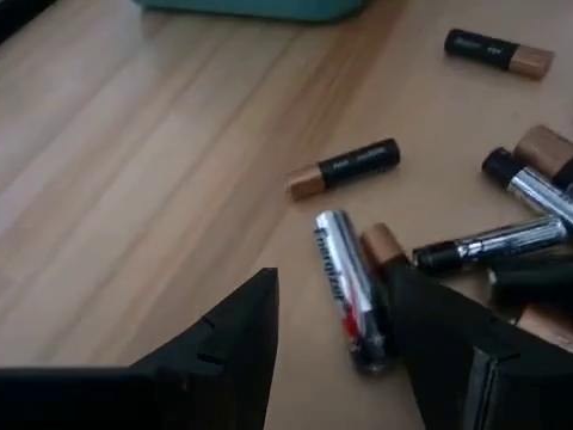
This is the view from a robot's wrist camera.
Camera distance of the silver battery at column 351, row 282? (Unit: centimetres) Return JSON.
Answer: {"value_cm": 11.3}
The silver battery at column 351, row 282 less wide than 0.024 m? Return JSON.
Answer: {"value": true}
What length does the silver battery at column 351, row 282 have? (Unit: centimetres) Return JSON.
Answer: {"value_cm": 5.1}
